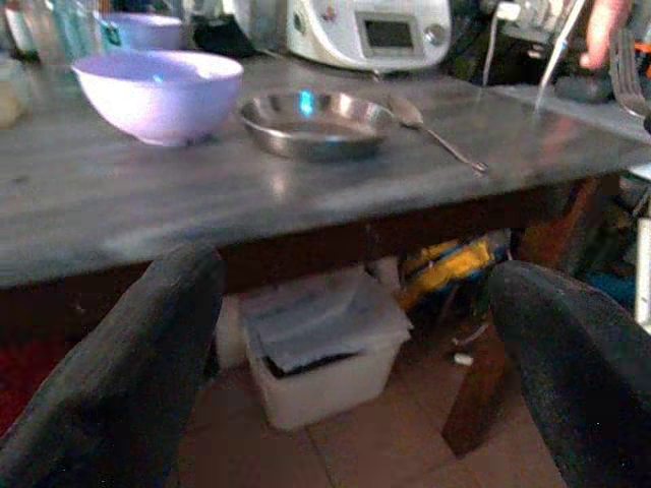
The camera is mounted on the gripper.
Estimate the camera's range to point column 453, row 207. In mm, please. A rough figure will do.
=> around 396 mm
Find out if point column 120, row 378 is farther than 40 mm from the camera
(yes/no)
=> yes
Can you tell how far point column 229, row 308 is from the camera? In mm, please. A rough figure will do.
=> around 823 mm
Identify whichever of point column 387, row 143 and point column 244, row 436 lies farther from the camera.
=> point column 244, row 436
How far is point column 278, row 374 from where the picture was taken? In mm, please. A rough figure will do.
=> around 807 mm
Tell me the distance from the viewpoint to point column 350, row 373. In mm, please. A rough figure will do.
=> around 879 mm
